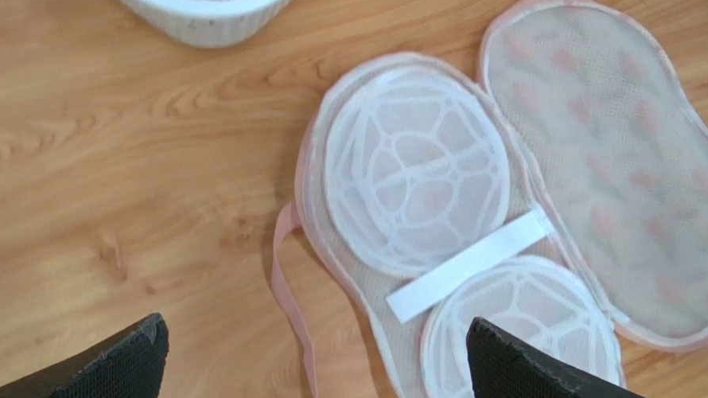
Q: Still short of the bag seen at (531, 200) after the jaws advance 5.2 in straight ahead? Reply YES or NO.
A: YES.
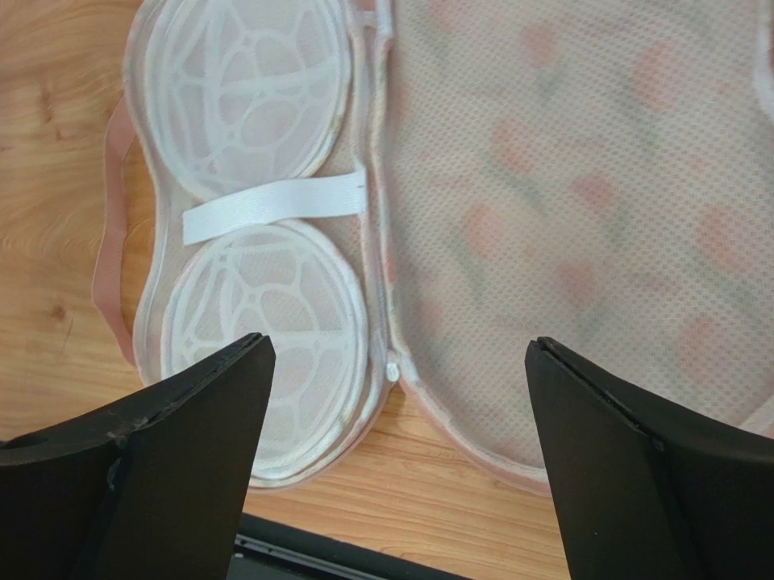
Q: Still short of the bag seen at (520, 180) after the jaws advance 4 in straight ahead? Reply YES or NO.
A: YES.
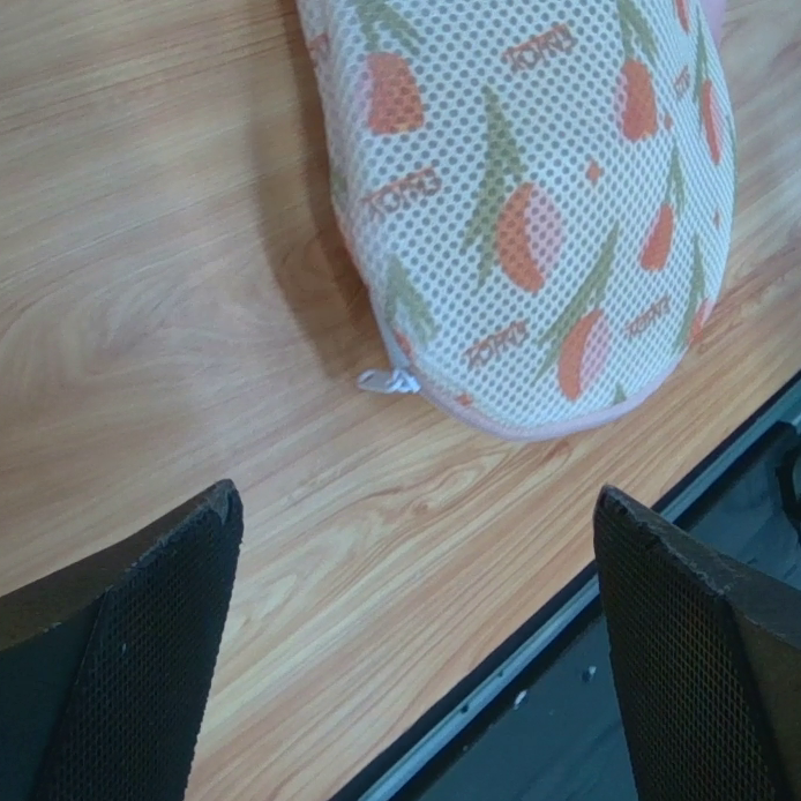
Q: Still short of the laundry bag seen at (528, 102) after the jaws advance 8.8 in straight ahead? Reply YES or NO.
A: NO.
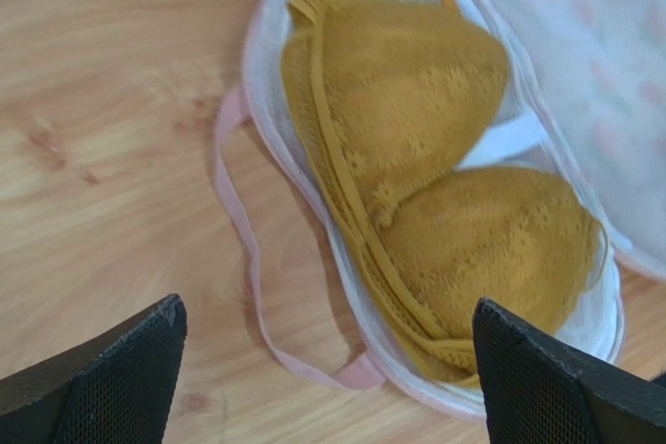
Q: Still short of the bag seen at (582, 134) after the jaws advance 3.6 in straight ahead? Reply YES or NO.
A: YES.
